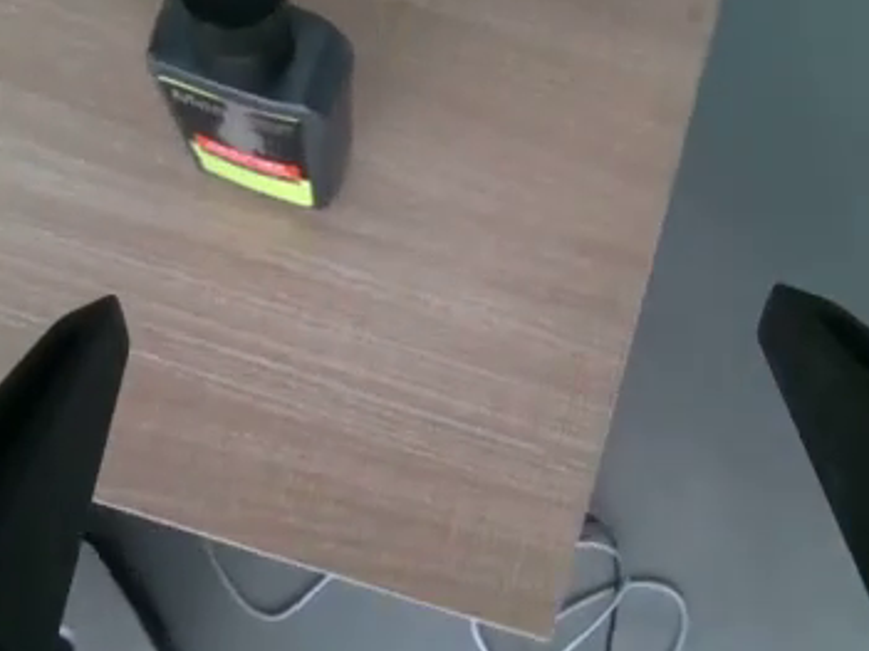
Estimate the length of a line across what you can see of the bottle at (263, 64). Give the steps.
Actual size ≈ 6.3 cm
Edge pixels: (160, 84), (350, 48)
Apparent size = √((350 - 160)² + (84 - 48)²) = 193 px
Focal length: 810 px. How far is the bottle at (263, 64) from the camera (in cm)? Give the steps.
Depth = focal length × actual size / apparent size = 810 × 6.3 / 193 = 26.4 cm
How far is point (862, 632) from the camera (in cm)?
108.3
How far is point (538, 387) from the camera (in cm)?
34.8
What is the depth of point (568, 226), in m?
0.360
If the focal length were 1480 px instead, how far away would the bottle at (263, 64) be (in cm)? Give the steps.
Depth = focal length × actual size / apparent size = 1480 × 6.3 / 193 = 48.3 cm
